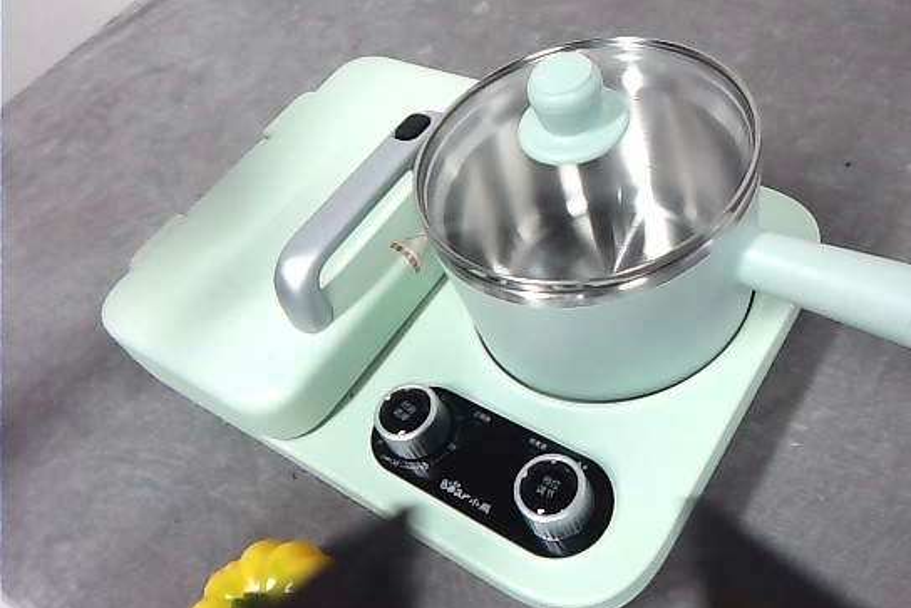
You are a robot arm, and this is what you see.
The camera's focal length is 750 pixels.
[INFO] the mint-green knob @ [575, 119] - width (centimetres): 4.3
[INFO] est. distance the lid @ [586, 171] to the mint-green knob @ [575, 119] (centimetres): 2.4
